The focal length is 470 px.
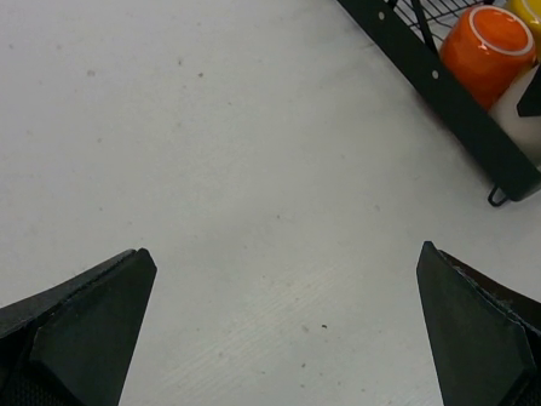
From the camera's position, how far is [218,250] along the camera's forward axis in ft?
1.35

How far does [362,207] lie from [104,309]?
0.36m

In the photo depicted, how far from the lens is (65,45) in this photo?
1.621ft

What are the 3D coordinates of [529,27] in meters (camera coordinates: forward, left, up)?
(0.472, -0.271, 0.184)

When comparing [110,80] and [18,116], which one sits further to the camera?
[110,80]

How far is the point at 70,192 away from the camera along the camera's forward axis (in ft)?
1.37

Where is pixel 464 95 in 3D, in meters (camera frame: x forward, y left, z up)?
(0.458, -0.194, 0.108)

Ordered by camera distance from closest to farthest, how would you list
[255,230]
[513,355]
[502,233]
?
[513,355]
[255,230]
[502,233]

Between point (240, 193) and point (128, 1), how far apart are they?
270 millimetres

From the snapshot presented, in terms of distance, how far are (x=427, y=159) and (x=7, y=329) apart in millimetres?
469

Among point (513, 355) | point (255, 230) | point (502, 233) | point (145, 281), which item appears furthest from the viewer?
point (502, 233)

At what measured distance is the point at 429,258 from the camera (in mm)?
137

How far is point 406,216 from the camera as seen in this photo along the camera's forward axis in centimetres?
46.1

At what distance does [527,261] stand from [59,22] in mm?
543

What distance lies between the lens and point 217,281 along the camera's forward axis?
1.309 feet

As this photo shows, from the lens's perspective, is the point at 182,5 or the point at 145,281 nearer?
the point at 145,281

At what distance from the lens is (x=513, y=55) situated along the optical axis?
0.44 m

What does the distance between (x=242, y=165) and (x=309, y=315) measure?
0.513 ft

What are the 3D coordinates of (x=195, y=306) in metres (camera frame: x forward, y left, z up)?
(0.386, 0.060, -0.083)

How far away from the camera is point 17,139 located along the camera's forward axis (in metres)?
0.43

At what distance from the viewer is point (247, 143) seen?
0.47 metres

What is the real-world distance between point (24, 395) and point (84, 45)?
1.566 ft

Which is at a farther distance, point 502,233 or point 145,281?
point 502,233
